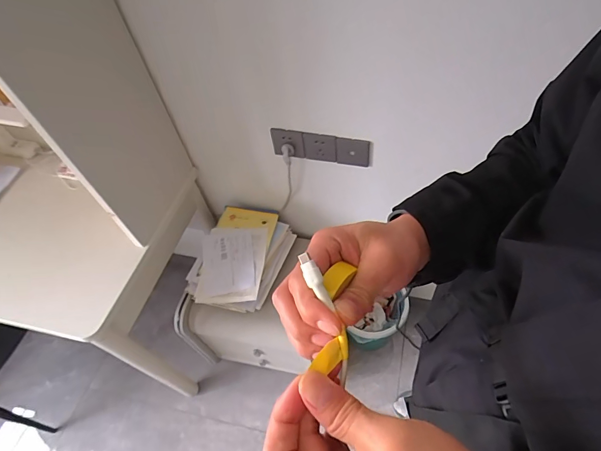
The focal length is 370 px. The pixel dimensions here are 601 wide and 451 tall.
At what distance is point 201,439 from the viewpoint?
1.35 m

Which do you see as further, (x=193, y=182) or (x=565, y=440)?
(x=193, y=182)

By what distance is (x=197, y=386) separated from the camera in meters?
1.44

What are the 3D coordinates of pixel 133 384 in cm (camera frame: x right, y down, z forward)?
(-63.0, 60.5, 148.1)

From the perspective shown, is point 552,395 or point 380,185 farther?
point 380,185

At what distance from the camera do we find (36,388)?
1.52 meters

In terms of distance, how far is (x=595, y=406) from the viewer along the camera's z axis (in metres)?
0.19

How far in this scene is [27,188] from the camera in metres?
1.12

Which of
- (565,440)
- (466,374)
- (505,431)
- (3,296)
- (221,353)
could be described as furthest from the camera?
(221,353)

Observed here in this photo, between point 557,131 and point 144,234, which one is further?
point 144,234

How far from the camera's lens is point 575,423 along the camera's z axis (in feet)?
0.66

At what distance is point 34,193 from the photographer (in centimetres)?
110.6

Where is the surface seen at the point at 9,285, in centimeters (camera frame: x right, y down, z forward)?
(-69.2, 14.3, 96.2)

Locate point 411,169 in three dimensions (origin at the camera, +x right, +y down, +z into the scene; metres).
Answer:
(0.288, -0.143, 0.927)

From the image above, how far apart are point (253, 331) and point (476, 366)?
0.85m

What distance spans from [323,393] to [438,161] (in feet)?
2.59

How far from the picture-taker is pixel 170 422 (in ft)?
4.50

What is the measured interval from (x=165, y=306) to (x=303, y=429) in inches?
62.62

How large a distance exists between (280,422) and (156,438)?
1391mm

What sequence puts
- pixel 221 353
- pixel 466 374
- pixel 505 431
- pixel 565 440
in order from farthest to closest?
pixel 221 353 > pixel 466 374 > pixel 505 431 > pixel 565 440

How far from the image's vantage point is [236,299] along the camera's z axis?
1040 millimetres

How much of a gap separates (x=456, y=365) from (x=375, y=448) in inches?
9.82

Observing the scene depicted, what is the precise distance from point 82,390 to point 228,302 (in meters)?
0.89
